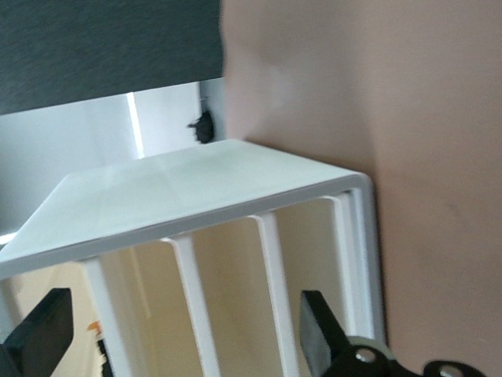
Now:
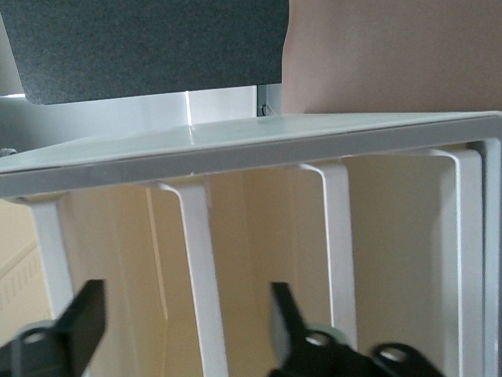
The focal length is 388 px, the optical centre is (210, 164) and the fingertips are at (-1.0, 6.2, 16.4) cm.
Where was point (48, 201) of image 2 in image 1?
[93, 258]
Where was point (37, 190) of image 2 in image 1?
[89, 255]
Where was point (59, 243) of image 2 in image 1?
[103, 284]
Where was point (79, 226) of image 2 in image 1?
[107, 268]
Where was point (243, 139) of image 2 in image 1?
[211, 204]
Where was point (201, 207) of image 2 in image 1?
[189, 249]
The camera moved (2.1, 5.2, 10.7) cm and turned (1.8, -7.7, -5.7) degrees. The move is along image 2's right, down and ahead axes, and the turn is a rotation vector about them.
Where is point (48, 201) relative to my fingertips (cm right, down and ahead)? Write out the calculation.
In image 1: (93, 258)
Lens distortion: small
Without the rotation = (93, 258) rotated by (-1.8, 7.7, 5.7) degrees = (138, 258)
Parallax in x = 138 - 48 = 90 px
Pixels from centre = 138 - 210 = -72 px
Depth = (focal length × move right - pixels from centre × move ahead) / parallax = (388 × 2.1 - (-72) × 10.7) / 90 = (814.8 - (-770.4)) / 90 = 1585.2 / 90 = 17.6 cm
Right of the camera = (x - centre x) × depth / focal length = (48 - 210) × 17.6 / 388 = -7.3 cm
Down from the camera = (y - centre y) × depth / focal length = (201 - 164) × 17.6 / 388 = 1.7 cm
Offset = (right, down, depth) - fingertips = (-7.3, 1.7, 17.6) - (-1.0, 6.2, 16.4) = (-6.3, -4.5, 1.2) cm
Between the fingers? no
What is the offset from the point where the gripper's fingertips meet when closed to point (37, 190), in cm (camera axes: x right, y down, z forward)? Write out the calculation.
In image 1: (89, 255)
Lens distortion: small
Without the rotation = (89, 255) rotated by (-1.8, 7.7, 5.7) degrees = (135, 255)
Parallax in x = 135 - 37 = 98 px
Pixels from centre = 135 - 210 = -75 px
Depth = (focal length × move right - pixels from centre × move ahead) / parallax = (388 × 2.1 - (-75) × 10.7) / 98 = (814.8 - (-802.5)) / 98 = 1617.3 / 98 = 16.5 cm
Right of the camera = (x - centre x) × depth / focal length = (37 - 210) × 16.5 / 388 = -7.4 cm
Down from the camera = (y - centre y) × depth / focal length = (190 - 164) × 16.5 / 388 = 1.1 cm
Offset = (right, down, depth) - fingertips = (-7.4, 1.1, 16.5) - (-1.0, 6.2, 16.4) = (-6.4, -5.1, 0.1) cm
Between the fingers? no
